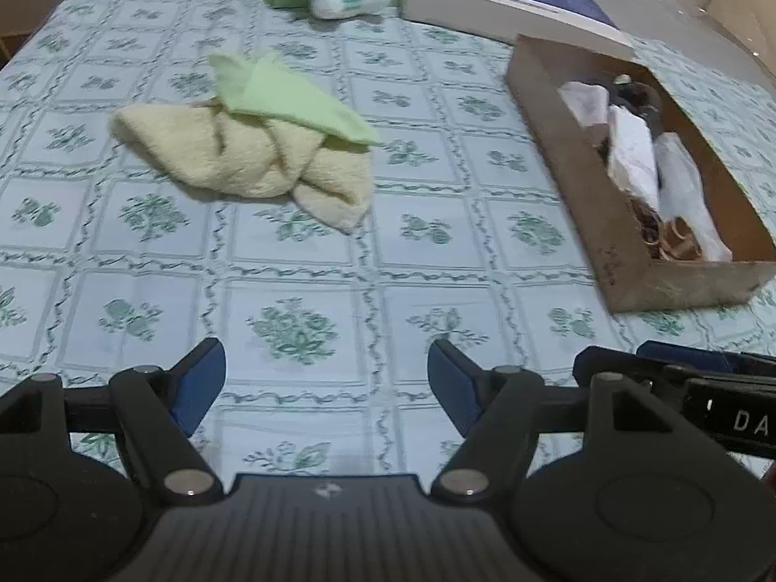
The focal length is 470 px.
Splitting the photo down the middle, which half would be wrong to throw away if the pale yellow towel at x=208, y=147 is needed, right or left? left
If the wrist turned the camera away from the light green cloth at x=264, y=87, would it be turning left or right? right
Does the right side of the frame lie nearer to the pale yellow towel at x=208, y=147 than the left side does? no
